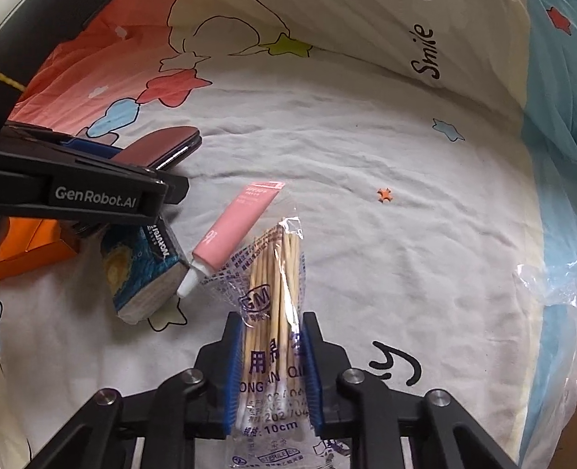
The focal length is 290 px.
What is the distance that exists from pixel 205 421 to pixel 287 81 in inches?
11.29

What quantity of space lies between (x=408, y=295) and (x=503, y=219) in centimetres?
12.0

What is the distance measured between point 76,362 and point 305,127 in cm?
23.7

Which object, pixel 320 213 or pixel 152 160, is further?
pixel 320 213

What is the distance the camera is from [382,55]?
258 mm

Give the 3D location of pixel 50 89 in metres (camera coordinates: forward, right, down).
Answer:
(0.276, -0.347, -0.226)

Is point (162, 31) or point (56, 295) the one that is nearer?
point (56, 295)

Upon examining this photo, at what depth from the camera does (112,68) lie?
0.978ft

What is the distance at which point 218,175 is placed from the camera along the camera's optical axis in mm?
196

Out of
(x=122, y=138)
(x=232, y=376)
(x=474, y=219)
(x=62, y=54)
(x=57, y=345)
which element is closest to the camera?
(x=232, y=376)

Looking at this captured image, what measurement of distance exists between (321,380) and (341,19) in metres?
0.322

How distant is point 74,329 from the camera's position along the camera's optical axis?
134 millimetres

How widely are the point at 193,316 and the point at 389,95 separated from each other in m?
0.265

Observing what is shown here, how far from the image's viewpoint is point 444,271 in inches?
6.43

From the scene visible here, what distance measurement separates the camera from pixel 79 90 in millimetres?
277

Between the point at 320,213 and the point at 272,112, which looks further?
the point at 272,112

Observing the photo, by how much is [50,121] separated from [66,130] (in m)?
0.059

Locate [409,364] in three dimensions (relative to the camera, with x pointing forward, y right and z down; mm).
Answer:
(136, 67, 70)

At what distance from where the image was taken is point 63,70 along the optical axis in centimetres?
29.7

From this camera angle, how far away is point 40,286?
14.6cm

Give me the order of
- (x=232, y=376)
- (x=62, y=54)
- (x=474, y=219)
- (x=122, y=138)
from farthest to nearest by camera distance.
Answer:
(x=62, y=54) → (x=122, y=138) → (x=474, y=219) → (x=232, y=376)

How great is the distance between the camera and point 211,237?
0.131m

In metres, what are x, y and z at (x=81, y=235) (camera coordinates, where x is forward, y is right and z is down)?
(0.133, -0.118, -0.001)
